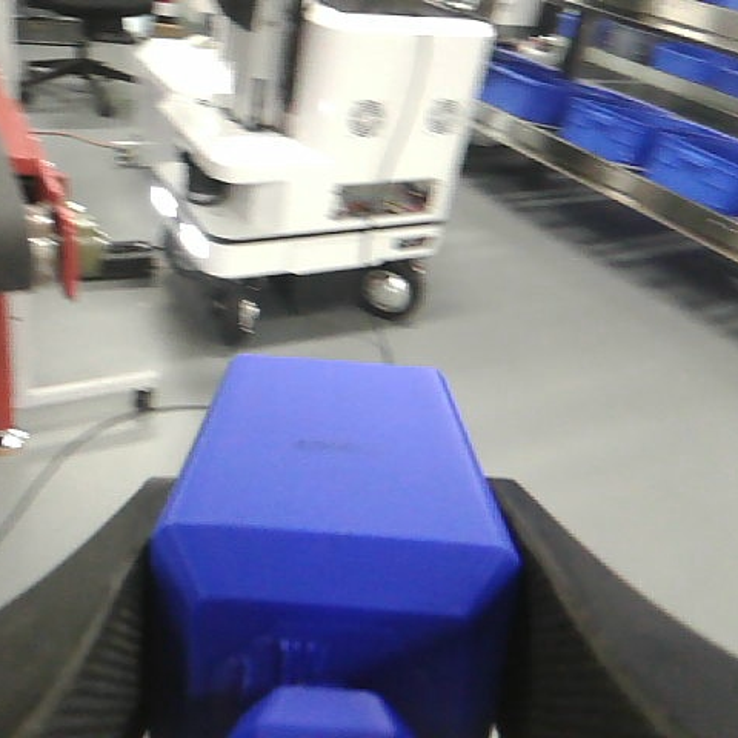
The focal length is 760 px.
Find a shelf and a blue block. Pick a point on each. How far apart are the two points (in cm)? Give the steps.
Shelf: at (703, 231), depth ≈ 236.0 cm
Blue block: at (332, 538), depth ≈ 9.2 cm
Offset in the image plane ≈ 119.0 cm
Depth offset = 236.0 - 9.2 = 226.8 cm
Straight-line distance = sqrt(offset in the image plane^2 + depth offset^2) = sqrt(119.0^2 + 226.8^2) = 256.1 cm
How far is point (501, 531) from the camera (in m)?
0.098
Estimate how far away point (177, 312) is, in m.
2.063
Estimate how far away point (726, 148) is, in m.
2.400
